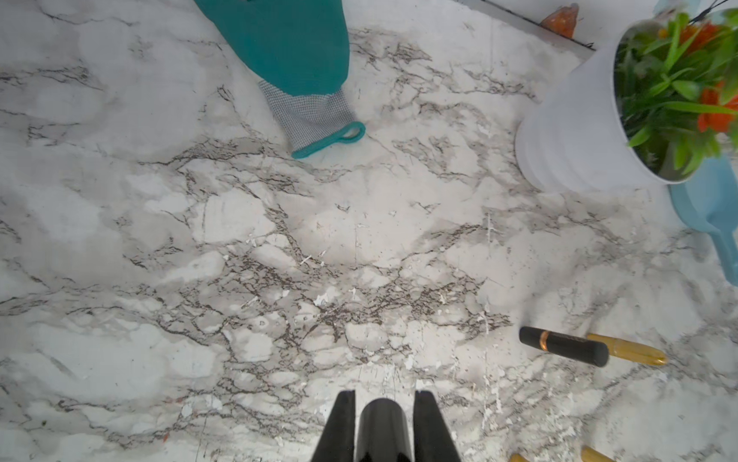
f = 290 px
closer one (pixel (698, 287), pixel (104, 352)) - Pixel (104, 352)
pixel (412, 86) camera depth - 29.6 cm
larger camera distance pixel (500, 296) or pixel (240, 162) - Pixel (500, 296)
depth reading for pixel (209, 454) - 21.4 cm
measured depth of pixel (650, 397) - 36.6 cm
